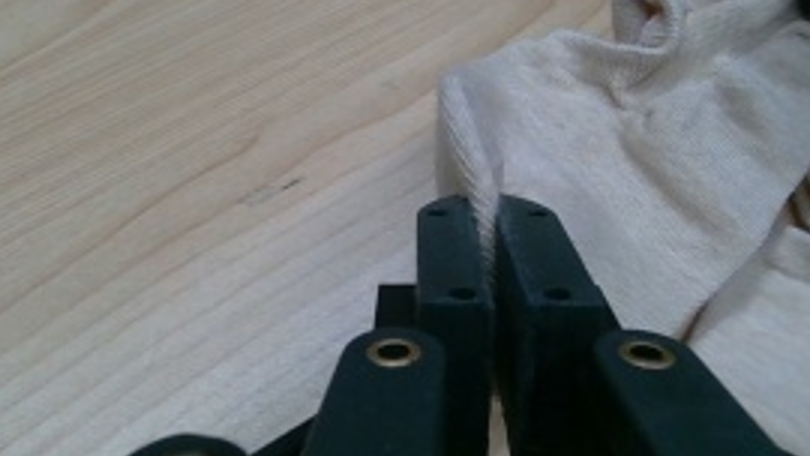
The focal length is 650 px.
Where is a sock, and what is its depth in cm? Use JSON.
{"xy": [652, 130], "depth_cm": 16.7}
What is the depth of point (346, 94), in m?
0.211
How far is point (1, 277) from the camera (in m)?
0.163
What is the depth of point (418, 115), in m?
0.206
